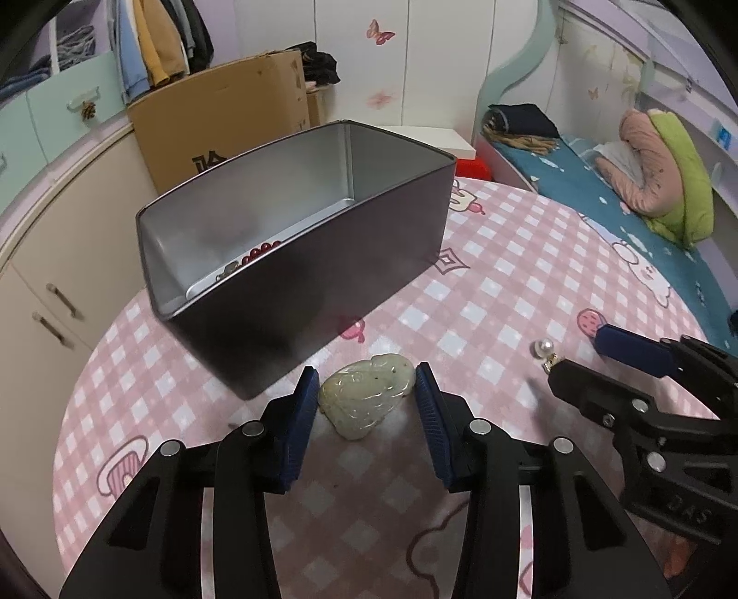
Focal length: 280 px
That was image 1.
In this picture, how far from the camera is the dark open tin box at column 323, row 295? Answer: 0.111 meters
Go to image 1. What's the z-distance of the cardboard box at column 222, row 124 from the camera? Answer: 0.529 meters
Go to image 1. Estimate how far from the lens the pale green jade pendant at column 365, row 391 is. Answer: 0.115 meters
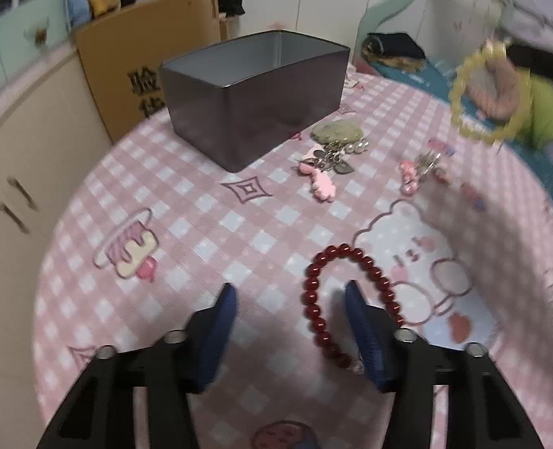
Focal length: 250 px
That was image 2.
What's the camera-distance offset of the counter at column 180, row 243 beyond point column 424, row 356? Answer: 0.086 meters
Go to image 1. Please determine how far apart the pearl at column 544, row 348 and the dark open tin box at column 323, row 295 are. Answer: 0.115 meters
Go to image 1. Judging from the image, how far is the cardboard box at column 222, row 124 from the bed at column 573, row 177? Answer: 1.302 meters
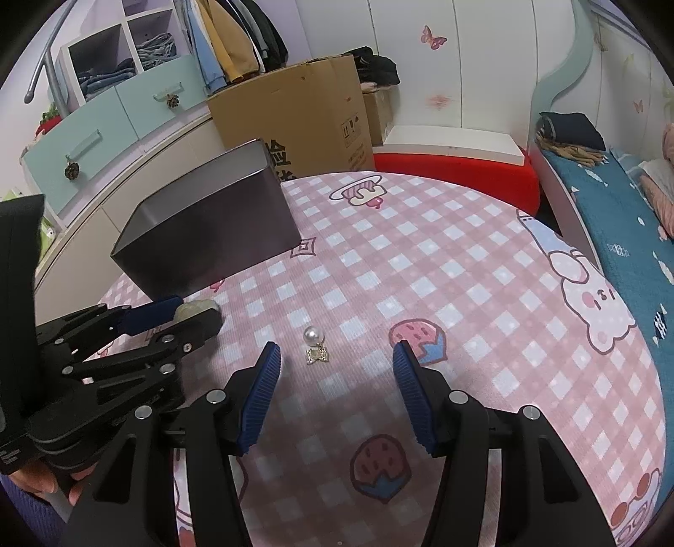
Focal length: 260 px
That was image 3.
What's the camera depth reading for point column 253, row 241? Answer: 0.182 meters
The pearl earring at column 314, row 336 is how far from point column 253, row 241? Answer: 0.089 meters
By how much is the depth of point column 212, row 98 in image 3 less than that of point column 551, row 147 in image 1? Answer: 0.339 meters
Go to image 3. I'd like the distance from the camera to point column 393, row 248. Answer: 0.176 meters
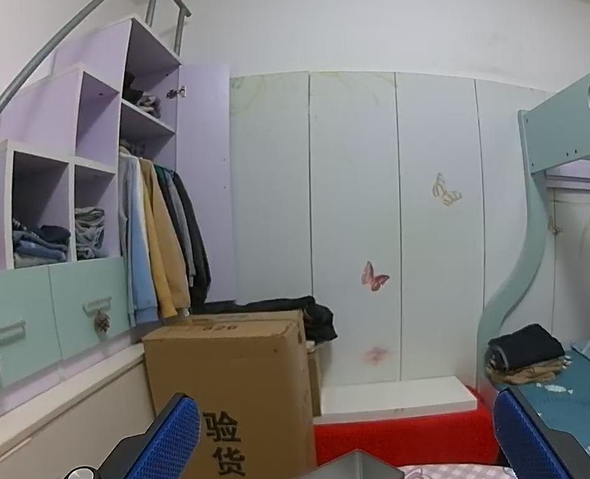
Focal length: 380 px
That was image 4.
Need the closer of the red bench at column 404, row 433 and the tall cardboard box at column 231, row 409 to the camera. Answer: the tall cardboard box
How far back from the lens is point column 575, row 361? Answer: 1.415 meters
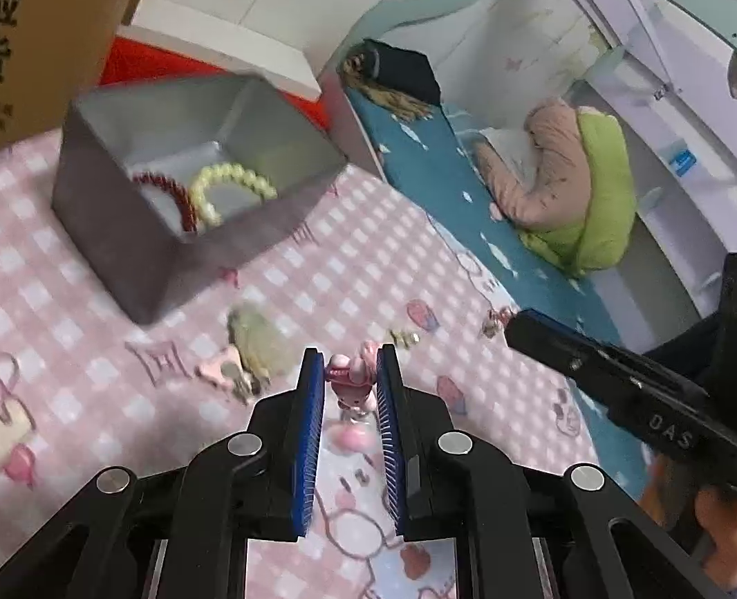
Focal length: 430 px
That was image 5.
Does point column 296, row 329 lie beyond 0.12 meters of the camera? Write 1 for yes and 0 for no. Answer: 1
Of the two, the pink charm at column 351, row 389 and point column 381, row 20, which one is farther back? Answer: point column 381, row 20
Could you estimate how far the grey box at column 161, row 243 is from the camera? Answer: 0.147 meters
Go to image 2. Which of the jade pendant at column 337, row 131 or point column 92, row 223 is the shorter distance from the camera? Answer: point column 92, row 223
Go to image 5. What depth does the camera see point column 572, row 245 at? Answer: 1.475 meters
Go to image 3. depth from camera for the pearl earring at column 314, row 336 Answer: 0.138 meters
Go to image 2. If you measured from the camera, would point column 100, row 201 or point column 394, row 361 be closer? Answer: point column 394, row 361
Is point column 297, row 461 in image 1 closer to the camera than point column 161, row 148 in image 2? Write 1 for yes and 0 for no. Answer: 1
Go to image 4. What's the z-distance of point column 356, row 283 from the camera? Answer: 1.692 meters
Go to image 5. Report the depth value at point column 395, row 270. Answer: 0.342 meters
